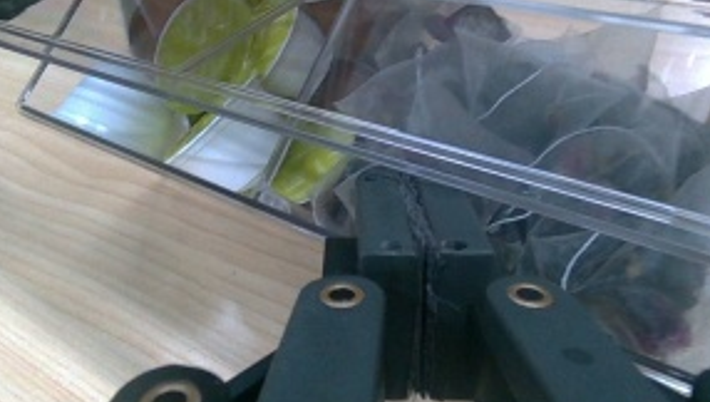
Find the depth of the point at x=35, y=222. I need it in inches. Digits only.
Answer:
11.3
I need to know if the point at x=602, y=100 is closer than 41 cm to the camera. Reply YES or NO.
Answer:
YES
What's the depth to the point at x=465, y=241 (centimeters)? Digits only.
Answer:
8.2
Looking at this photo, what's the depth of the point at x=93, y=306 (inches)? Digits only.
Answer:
9.5
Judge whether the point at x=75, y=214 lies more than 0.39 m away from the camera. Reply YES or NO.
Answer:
NO
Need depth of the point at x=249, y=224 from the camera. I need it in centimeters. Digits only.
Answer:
26.6
